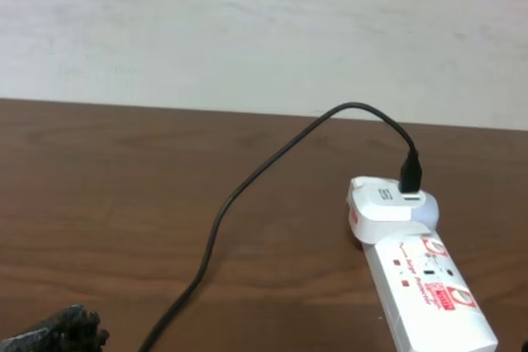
<question>which way does the socket at [428, 288] move in the image to get to the white adapter at [381, 205], up or down?</question>
<answer>up</answer>
<question>In the camera image, which side of the hand is the white adapter at [381, 205] on: right or left?</question>
<answer>right</answer>
<question>Do your fingertips sit right of the socket at [428, 288]?</question>
<answer>no</answer>
